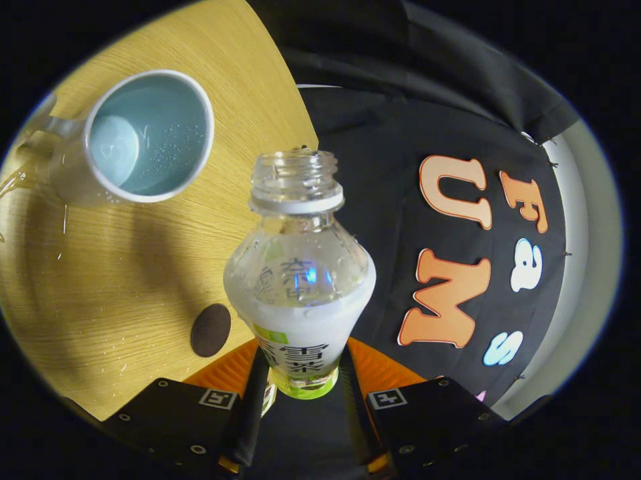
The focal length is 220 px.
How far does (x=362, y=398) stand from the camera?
6.8cm

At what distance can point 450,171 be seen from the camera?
0.693 m

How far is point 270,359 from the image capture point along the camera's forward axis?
10.1cm

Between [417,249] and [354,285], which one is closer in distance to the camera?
[354,285]

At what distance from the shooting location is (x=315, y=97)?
0.789m

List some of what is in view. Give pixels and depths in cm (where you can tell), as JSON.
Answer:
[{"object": "black booth cloth", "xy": [406, 133], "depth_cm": 73.8}, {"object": "small dark round coaster", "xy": [211, 330], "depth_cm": 27.2}, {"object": "clear plastic bottle", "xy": [300, 280]}, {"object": "wooden table", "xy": [126, 294], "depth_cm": 13.6}, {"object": "white cup", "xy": [139, 139]}]

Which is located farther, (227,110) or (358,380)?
(227,110)

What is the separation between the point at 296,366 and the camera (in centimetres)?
9.4

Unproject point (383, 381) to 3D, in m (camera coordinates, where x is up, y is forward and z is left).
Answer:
(-0.076, 0.080, -0.032)

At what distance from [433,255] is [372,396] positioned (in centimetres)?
68.1

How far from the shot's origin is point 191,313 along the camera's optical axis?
231mm

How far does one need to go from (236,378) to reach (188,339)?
0.204 m

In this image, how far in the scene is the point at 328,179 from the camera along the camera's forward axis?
0.230ft

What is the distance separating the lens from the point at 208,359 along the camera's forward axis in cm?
25.7

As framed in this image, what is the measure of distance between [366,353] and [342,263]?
0.078 meters

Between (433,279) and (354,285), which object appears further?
(433,279)

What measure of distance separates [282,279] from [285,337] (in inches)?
1.07

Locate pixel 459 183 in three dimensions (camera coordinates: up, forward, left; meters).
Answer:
(0.247, 0.681, -0.524)
